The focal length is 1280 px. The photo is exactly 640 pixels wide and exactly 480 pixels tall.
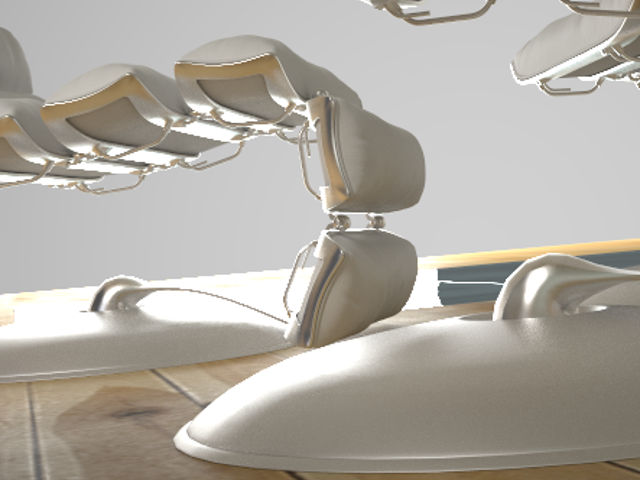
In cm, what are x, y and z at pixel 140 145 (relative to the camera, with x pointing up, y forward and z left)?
(13, 175, 24)

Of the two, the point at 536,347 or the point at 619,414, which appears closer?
the point at 619,414

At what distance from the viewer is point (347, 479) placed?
0.72 meters

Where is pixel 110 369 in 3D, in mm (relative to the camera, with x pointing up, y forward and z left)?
(-152, 1555, 244)

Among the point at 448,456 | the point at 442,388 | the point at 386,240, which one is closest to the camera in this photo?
the point at 448,456

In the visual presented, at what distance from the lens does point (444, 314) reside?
209cm

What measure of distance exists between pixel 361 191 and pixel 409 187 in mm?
331

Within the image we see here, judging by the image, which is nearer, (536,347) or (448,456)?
(448,456)

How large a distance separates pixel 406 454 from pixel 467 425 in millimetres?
38

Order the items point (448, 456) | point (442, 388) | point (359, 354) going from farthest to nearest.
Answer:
point (359, 354) > point (442, 388) > point (448, 456)

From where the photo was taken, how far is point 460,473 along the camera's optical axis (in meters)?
0.70

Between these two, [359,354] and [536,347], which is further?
[359,354]

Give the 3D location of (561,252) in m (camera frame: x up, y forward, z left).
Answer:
(-0.06, 5.88, -1.12)

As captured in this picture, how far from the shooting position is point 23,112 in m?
1.58

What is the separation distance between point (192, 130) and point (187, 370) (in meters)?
0.38

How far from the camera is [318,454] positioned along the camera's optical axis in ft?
2.51

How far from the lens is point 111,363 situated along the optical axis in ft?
5.13

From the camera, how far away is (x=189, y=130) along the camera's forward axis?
1.73 meters

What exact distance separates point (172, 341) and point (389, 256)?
1.02 feet

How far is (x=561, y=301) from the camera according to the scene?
0.93 m

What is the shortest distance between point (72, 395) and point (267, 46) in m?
0.45

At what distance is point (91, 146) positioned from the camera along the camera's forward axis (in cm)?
162

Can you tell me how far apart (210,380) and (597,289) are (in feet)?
1.77
